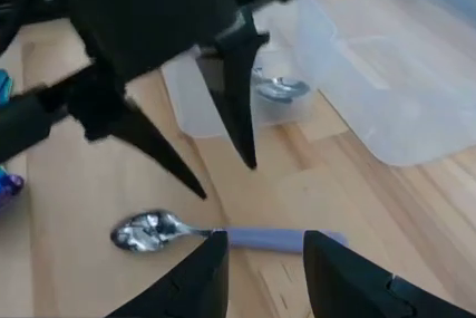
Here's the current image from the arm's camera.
which way to nudge the arm for the silver spoon located at (144,233), left or right
Options: right | left
-> left
By how much should the gripper move forward to bring its tips level with the silver spoon located at (144,233)?
Options: 13.3 centimetres | 24.8 centimetres | 7.1 centimetres
-> 13.3 centimetres
is the lilac handle on the gripper's right side
Options: Yes | No
-> Yes
how far ahead of the gripper tips is the lilac handle along its axis
Options: 12.7 centimetres | 25.9 centimetres | 108.4 centimetres | 53.0 centimetres
-> 12.7 centimetres
